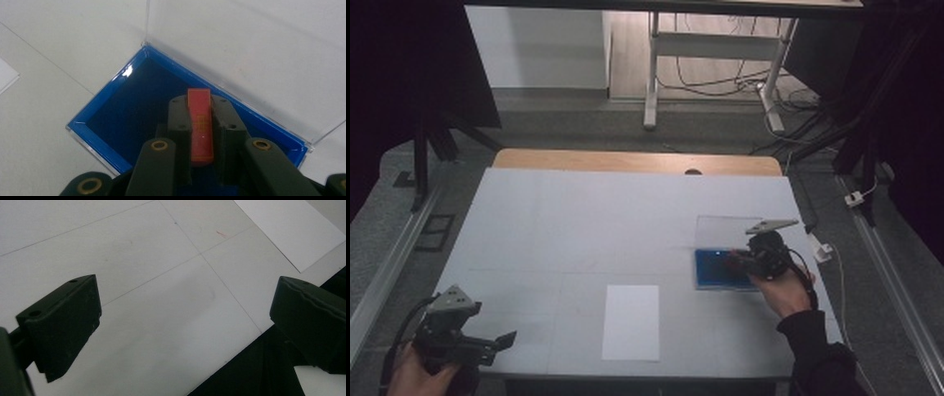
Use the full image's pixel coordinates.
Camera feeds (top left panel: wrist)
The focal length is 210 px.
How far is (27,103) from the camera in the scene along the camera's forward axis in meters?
0.168

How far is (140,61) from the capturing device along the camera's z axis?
157mm

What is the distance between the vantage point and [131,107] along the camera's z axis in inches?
5.61

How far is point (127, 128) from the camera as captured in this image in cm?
13.6

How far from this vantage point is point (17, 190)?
5.57 inches

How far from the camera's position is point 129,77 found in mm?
153

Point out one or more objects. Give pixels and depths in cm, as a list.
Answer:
- blue box (121, 111): 14.2 cm
- thin red block (200, 127): 9.2 cm

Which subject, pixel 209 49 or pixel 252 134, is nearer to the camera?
pixel 252 134

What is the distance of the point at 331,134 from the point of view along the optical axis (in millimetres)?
138

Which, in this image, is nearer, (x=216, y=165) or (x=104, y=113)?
(x=216, y=165)

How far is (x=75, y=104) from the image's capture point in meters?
0.164

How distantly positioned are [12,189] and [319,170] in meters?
0.207

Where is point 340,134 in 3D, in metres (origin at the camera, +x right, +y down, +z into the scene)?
(0.117, 0.026, 0.138)

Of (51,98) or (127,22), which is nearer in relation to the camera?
(51,98)

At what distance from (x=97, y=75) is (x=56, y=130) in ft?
0.173

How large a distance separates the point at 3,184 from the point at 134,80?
0.378 feet

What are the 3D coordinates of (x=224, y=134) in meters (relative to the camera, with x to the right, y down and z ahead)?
(0.019, 0.013, 0.074)

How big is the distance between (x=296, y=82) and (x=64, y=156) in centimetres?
18.1
